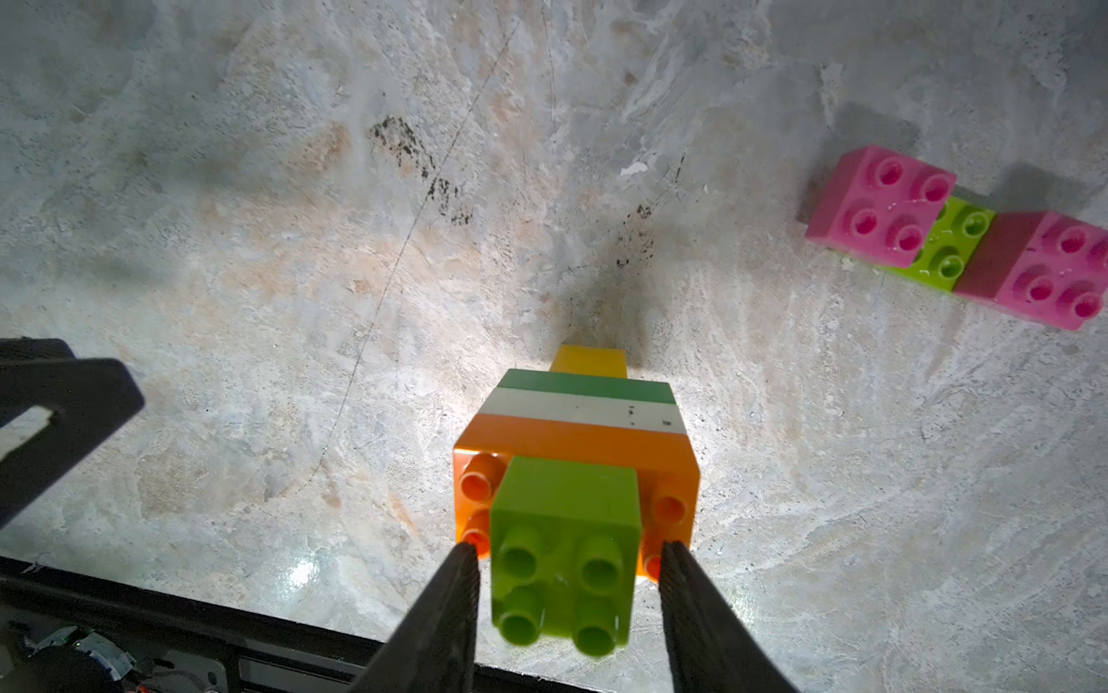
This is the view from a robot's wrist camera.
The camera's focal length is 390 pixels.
Question: Pushing the oblong lime brick at (954,240) from its left side in the image, would it travel toward the middle or the edge of the photo?
Answer: the edge

Question: Of the oblong lime brick at (954,240) or the small lime brick at (562,534), which would a right-moving sweep hit last?
Answer: the oblong lime brick

